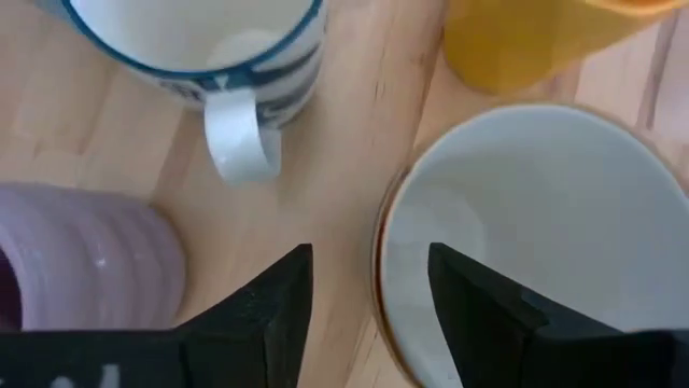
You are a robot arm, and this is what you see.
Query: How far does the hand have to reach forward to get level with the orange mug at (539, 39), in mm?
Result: Approximately 73 millimeters.
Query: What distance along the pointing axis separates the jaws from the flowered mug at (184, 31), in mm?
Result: About 130 millimeters, forward only.
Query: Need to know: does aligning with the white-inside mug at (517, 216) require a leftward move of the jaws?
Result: No.
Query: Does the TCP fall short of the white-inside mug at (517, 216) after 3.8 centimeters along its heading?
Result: Yes.
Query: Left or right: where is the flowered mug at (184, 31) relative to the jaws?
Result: Left.
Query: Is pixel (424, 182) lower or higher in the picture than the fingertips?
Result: Pixel (424, 182) is higher in the picture.
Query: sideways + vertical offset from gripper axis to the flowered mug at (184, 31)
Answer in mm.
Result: The gripper should go 103 millimeters to the left and 75 millimeters up.
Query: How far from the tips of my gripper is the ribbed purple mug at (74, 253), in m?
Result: 0.098 meters away.
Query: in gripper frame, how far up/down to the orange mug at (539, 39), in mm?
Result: The up/down move of the end effector in its own frame that lines it up with the orange mug at (539, 39) is 67 millimeters up.
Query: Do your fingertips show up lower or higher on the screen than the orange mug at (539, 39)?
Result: The fingertips are lower in the image.
